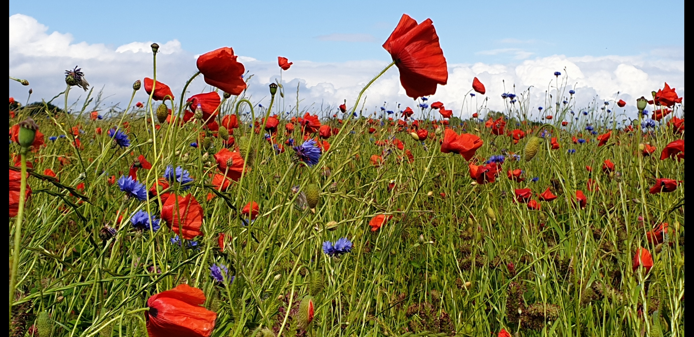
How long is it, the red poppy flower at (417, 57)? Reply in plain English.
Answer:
The actual length of the red poppy flower at (417, 57) is close to 0.070 m.
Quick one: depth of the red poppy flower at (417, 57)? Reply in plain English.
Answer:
The red poppy flower at (417, 57) lies at roughly 0.606 m from the camera.
